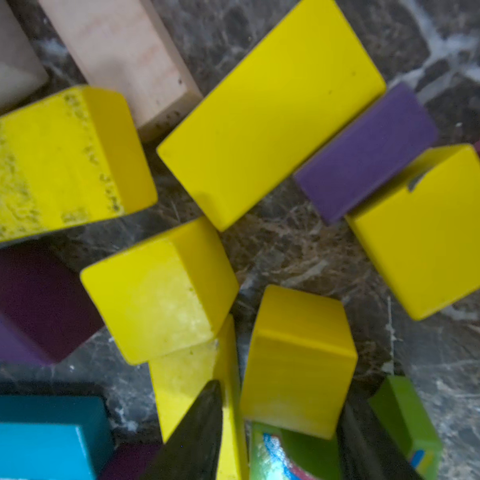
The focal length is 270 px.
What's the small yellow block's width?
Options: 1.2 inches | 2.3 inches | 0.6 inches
1.2 inches
